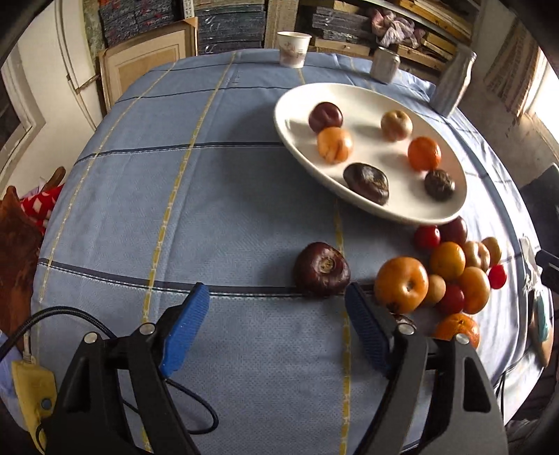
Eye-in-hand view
[request] How far is the surface at (342, 356) from where the picture was taken?
[reply] ~135 mm
[request] How far is the surface at (207, 96) from where the picture was taken?
[reply] ~293 mm
[request] How far is the surface at (439, 134) from where the picture was taken?
[reply] ~232 mm
[request] How far is the surface at (426, 356) from where the picture was taken?
[reply] ~52 mm
[request] How far is the surface at (290, 401) from where the picture was taken?
[reply] ~118 mm
[request] How far is the surface at (262, 415) from where the picture was taken?
[reply] ~111 mm
[request] how far is the surface at (439, 134) from the surface at (262, 415) in real life
[reply] ~399 mm
